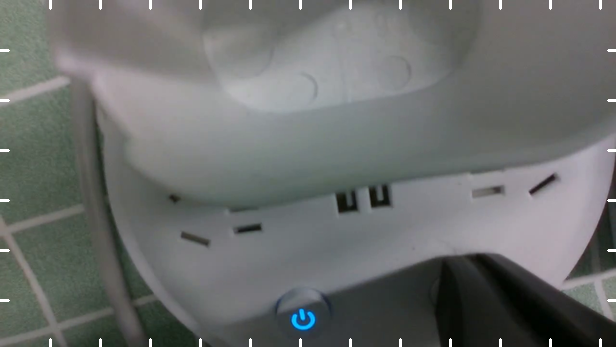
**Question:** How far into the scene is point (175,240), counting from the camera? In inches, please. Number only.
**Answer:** 4.5

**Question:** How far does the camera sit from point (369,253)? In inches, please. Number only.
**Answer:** 4.6

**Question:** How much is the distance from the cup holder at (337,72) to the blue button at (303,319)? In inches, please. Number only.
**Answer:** 2.6

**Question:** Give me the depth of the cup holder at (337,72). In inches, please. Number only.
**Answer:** 4.2

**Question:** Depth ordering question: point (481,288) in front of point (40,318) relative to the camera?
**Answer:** yes

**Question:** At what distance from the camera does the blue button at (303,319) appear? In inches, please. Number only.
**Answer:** 4.7

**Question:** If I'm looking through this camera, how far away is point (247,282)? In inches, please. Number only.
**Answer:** 4.7

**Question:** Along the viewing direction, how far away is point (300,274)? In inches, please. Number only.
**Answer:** 4.6

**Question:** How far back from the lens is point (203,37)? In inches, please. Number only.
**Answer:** 4.0

